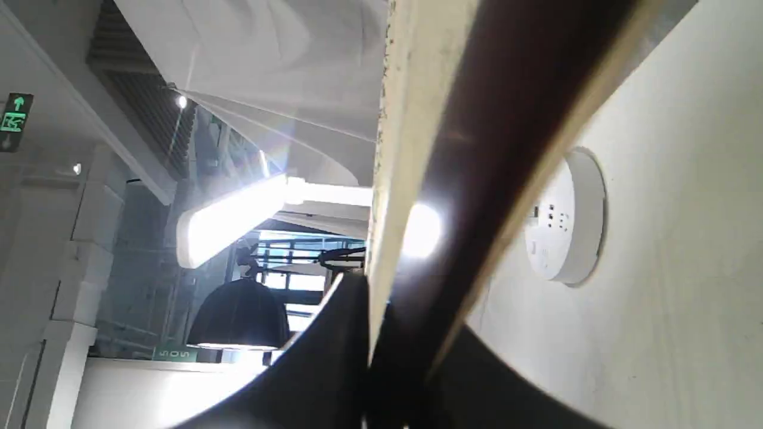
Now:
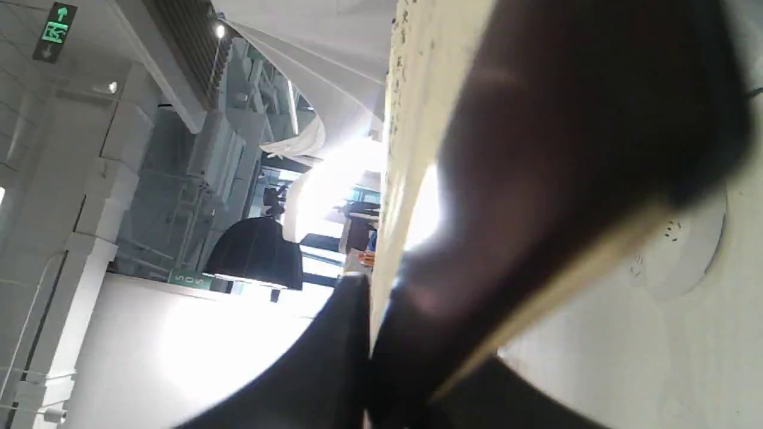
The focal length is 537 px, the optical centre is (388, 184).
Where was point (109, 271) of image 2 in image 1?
[91, 356]
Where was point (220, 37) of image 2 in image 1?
[183, 107]
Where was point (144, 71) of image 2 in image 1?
[109, 149]
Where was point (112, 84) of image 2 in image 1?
[76, 166]
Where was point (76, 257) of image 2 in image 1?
[54, 346]
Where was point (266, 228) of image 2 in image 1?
[247, 290]
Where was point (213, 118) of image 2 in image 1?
[184, 188]
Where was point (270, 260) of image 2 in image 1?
[255, 322]
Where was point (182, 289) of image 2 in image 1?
[168, 365]
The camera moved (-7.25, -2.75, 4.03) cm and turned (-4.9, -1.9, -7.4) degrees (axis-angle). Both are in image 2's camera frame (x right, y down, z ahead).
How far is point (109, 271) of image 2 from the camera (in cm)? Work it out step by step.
In image 1: (91, 356)
Lens distortion: small
With the camera's turn undone = (91, 356) rotated by (4.9, 1.9, 7.4) degrees = (104, 267)
Disparity in x = 104 - 109 = -5 px, too small to triangulate
Estimated depth ≈ 480.1 cm
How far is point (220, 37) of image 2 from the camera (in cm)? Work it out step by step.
In image 1: (183, 107)
Lens distortion: small
With the camera's turn undone = (183, 107) rotated by (4.9, 1.9, 7.4) degrees = (214, 36)
Disparity in x = 214 - 220 = -6 px, too small to triangulate
Estimated depth ≈ 512.1 cm
